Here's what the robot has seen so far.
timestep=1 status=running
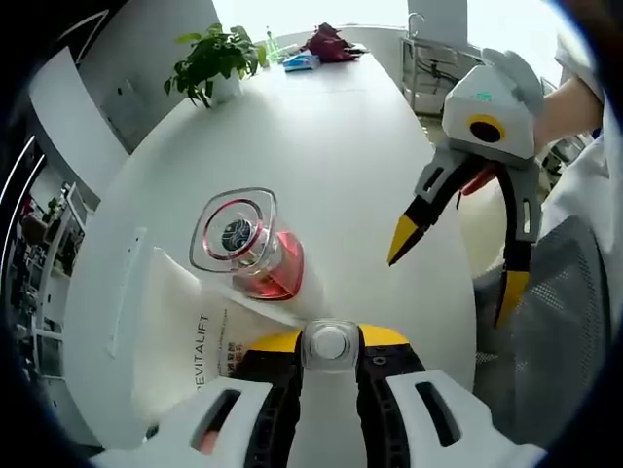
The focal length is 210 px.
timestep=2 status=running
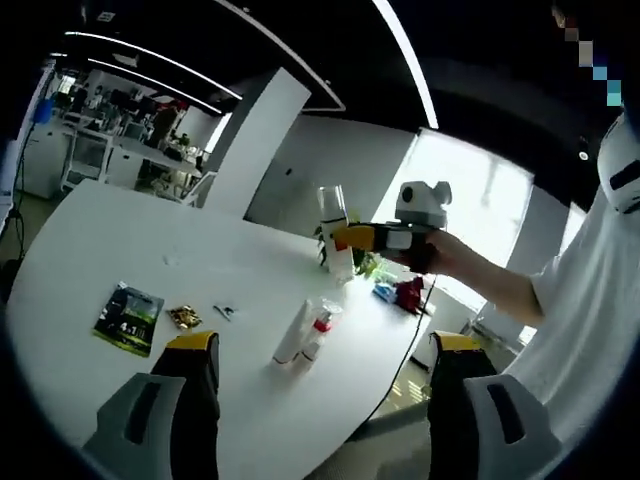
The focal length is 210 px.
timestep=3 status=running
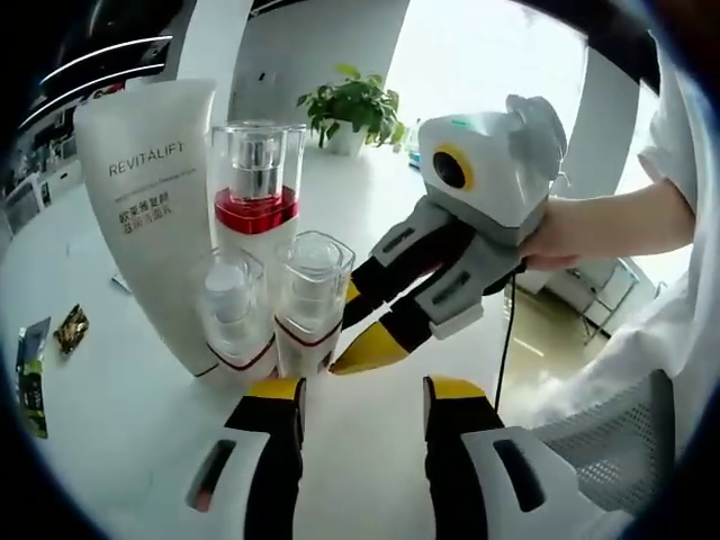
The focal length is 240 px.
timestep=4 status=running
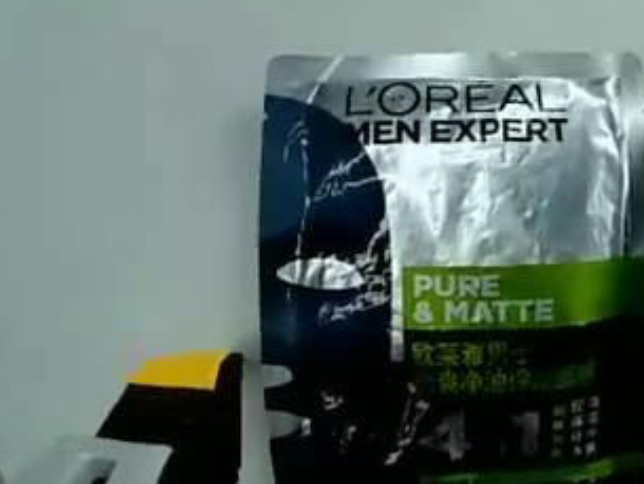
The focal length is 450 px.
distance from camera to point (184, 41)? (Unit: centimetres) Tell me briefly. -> Roughly 15.2 centimetres from the viewpoint.
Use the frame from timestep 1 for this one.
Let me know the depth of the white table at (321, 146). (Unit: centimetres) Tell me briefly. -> Approximately 34.9 centimetres.
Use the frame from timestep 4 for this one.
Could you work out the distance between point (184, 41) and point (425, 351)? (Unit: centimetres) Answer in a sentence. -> That's roughly 13.4 centimetres.
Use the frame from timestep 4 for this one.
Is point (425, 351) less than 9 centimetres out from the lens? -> No.
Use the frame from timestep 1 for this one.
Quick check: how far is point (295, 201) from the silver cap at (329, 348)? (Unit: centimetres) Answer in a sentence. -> I get 23.2 centimetres.
